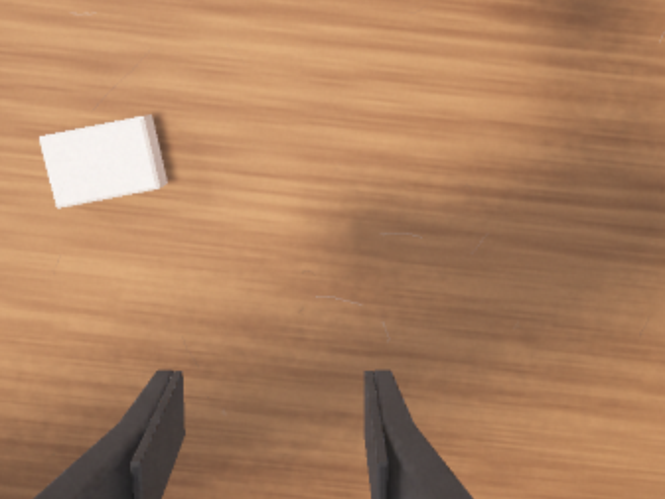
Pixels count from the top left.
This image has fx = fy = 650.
* **the block at pixel (103, 160) camera depth:** 234 mm
* **distance from the point at (141, 350) to the block at pixel (103, 160):** 81 mm
* **lens-to-point at (664, 281) distance:** 263 mm
* **the point at (141, 350) range from camera:** 269 mm
* **the point at (521, 257) depth value:** 260 mm
* **viewer distance to the point at (164, 283):** 261 mm
* **depth at the point at (103, 93):** 241 mm
